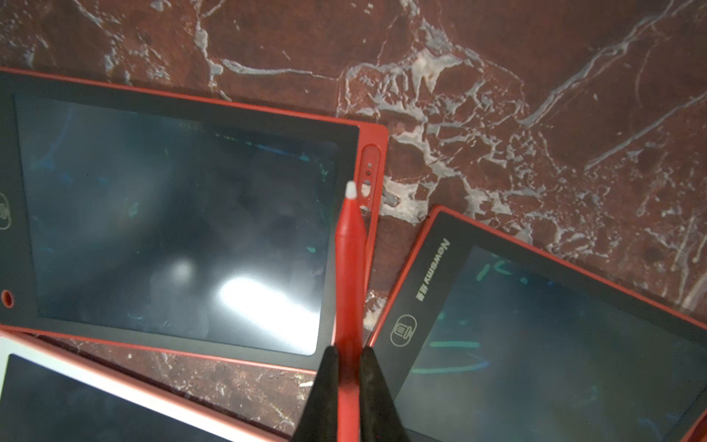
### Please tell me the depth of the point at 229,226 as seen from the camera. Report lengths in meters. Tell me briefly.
The point at 229,226 lies at roughly 0.140 m from the camera.

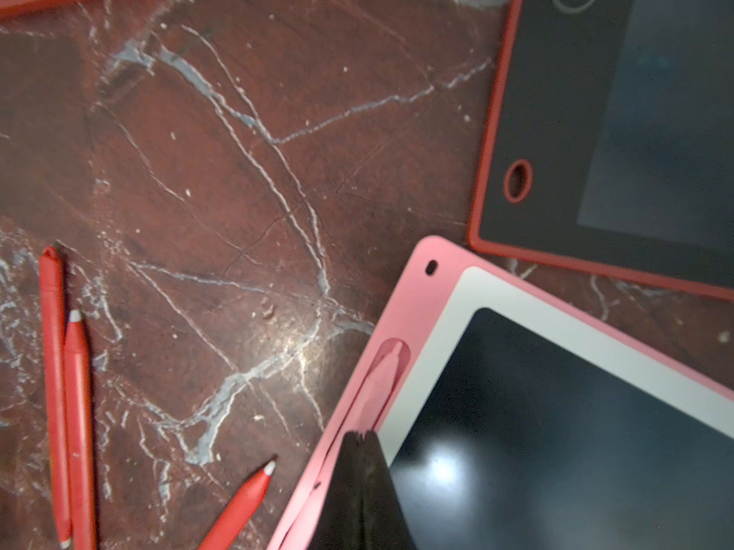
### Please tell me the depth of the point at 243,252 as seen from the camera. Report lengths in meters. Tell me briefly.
The point at 243,252 lies at roughly 0.105 m from the camera.

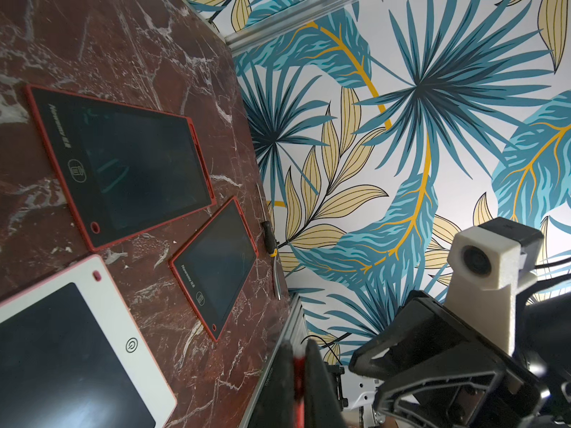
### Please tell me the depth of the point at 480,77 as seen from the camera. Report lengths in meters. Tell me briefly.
The point at 480,77 lies at roughly 0.559 m from the camera.

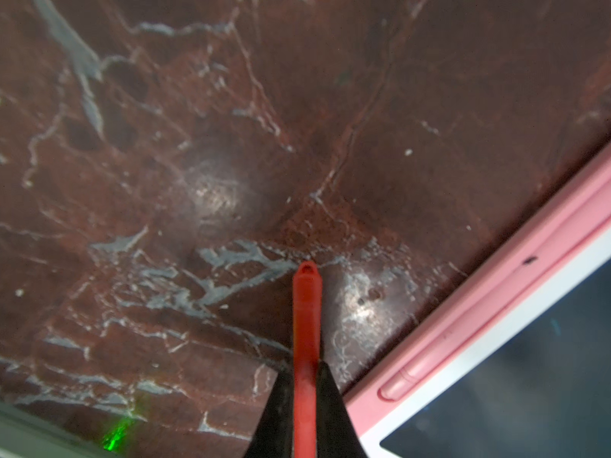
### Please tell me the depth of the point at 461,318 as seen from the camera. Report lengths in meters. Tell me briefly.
The point at 461,318 lies at roughly 0.085 m from the camera.

